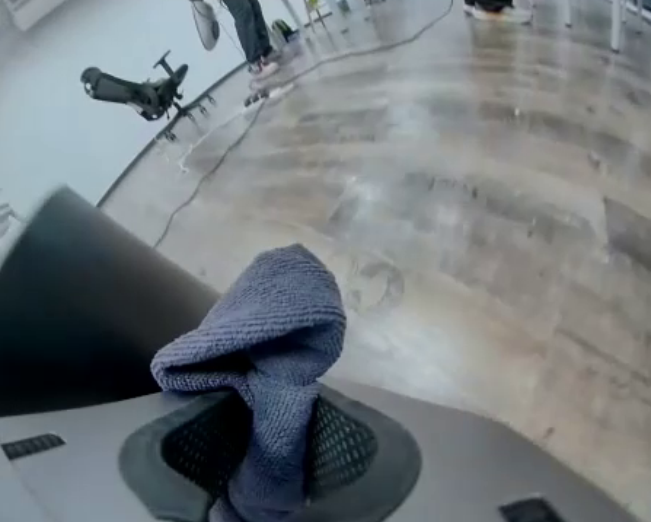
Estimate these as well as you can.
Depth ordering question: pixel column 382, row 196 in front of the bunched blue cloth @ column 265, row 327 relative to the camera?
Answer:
No
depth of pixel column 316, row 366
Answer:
3.3 inches
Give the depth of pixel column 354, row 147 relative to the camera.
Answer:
15.9 inches
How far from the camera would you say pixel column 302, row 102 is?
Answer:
25.7 inches
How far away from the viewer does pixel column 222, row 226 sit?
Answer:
17.0 inches
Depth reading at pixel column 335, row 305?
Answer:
3.1 inches
